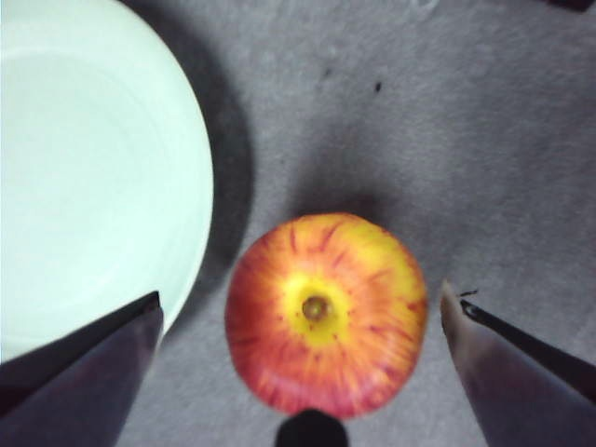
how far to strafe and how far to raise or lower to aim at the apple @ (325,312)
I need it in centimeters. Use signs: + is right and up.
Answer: [0.7, -0.3]
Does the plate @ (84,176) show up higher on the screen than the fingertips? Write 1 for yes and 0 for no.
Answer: 1
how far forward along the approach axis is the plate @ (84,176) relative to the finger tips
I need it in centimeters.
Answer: 8.3
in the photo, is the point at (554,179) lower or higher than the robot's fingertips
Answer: higher
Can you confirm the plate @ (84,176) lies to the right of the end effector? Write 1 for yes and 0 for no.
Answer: 0
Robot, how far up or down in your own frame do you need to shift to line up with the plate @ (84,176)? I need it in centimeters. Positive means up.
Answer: 1.9
